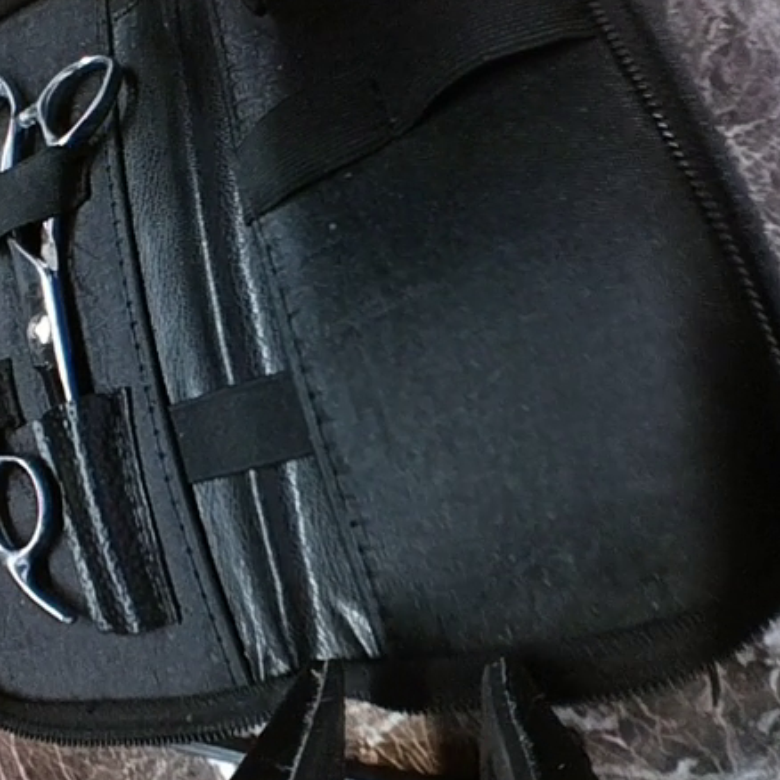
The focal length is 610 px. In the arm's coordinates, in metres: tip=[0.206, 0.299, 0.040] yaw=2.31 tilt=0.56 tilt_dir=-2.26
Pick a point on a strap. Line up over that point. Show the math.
Strap: pixel (243, 428)
Going straight down, the gripper lands at: (420, 656)
Offset right in the picture ~ -0.037 m
Offset up in the picture ~ 0.044 m
Picture right, in the arm's axes = (cos(yaw), sin(yaw)) = (cos(2.31), sin(2.31)) = (-0.674, 0.739)
Picture up, in the arm's axes = (-sin(yaw), cos(yaw)) = (-0.739, -0.674)
Move = offset right * picture right + offset up * picture up = -0.037 * (-0.674, 0.739) + 0.044 * (-0.739, -0.674) = (-0.008, -0.057) m
Target = tip + move = (0.206, 0.299) + (-0.008, -0.057) = (0.198, 0.242) m
Length of the move = sqrt((-0.008)**2 + (-0.057)**2) = 0.058 m
Lined up to begin with (within 0.02 m)? 0.058 >= 0.02, so no
